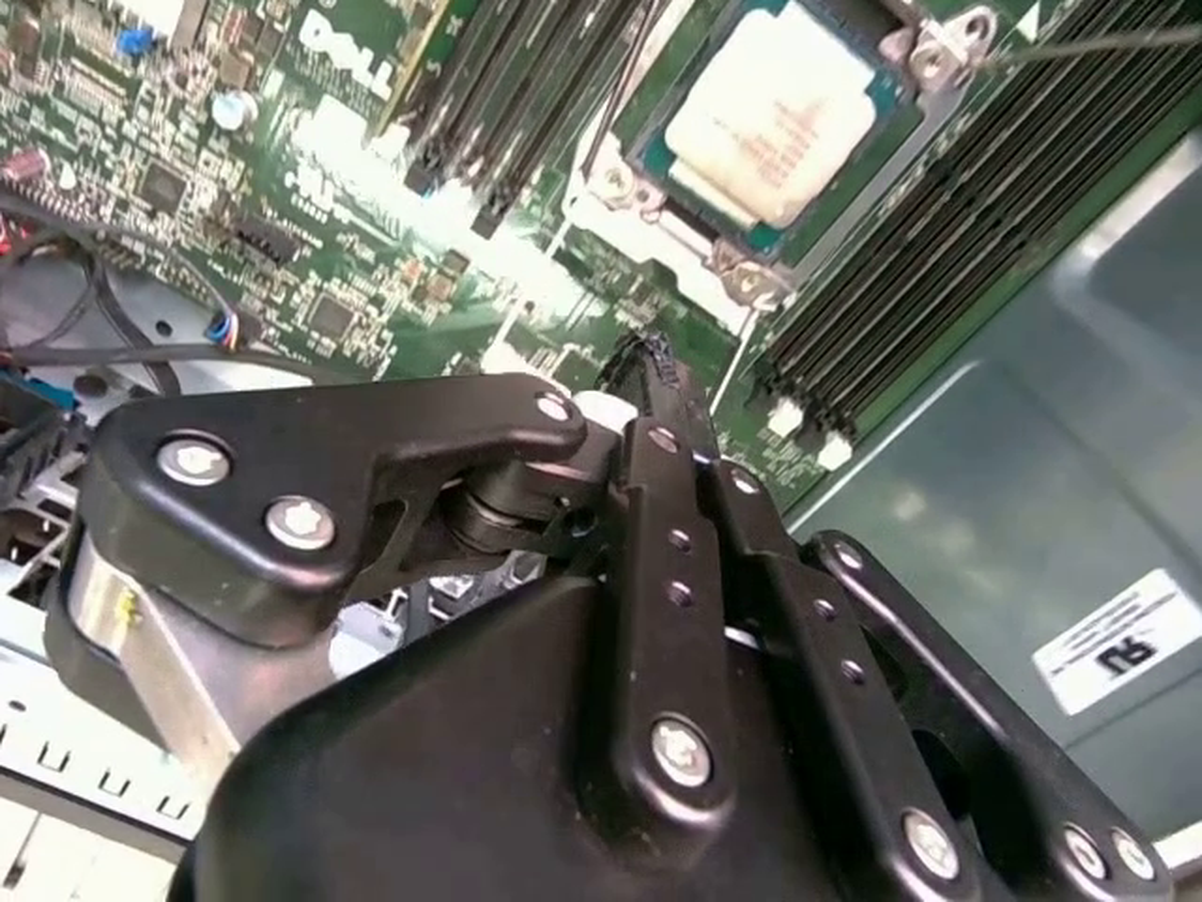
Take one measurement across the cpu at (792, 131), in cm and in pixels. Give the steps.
Real size ≈ 4.4 cm
Edges: (704, 67), (841, 167)
Apparent size = √((841 − 704)² + (167 − 67)²) = 170 px
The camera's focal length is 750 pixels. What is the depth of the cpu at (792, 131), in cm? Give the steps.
Distance = focal length × real size / apparent size = 750 × 4.4 / 170 = 19.4 cm
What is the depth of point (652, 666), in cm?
7.3
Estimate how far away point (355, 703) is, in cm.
6.3
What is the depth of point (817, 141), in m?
0.193
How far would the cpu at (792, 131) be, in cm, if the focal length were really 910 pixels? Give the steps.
Distance = focal length × real size / apparent size = 910 × 4.4 / 170 = 23.6 cm
